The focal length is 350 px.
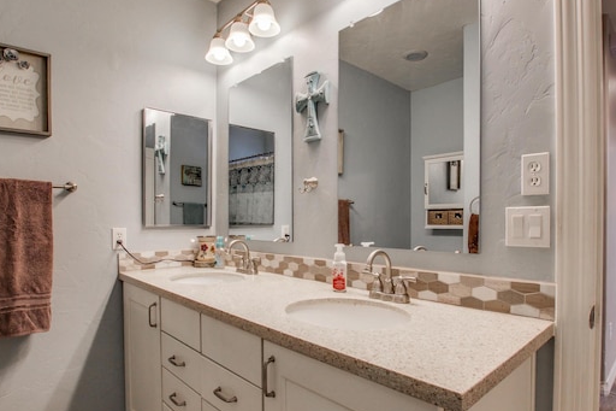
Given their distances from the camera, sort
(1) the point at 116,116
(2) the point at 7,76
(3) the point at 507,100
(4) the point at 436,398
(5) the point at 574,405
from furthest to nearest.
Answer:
(1) the point at 116,116 > (2) the point at 7,76 > (3) the point at 507,100 > (5) the point at 574,405 > (4) the point at 436,398

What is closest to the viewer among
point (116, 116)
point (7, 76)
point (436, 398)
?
point (436, 398)

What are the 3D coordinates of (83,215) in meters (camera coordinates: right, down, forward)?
(-1.10, 0.05, 1.78)

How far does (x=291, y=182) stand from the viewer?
1.79m

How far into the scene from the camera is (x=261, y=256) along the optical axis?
1.91 m

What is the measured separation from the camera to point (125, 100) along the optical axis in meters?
1.94

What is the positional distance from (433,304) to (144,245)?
157 cm

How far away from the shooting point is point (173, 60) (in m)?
2.14

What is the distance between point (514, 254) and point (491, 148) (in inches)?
12.9

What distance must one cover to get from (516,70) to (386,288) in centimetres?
78

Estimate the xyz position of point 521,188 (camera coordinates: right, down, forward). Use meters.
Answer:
(0.62, -0.05, 1.00)

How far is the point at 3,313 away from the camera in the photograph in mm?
1475

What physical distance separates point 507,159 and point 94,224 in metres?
1.85

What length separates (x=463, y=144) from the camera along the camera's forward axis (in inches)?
45.2

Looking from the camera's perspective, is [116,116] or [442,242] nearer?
[442,242]

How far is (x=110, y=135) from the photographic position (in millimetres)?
1880

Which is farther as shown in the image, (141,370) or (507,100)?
(141,370)

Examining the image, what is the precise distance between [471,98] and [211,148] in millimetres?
1622

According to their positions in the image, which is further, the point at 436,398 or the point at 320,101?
the point at 320,101

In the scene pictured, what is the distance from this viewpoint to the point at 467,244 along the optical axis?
112 cm

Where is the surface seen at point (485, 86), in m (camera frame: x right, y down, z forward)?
(0.55, -0.37, 1.10)

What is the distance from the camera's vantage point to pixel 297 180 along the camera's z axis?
1.75 metres

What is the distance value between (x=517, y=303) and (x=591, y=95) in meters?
0.60
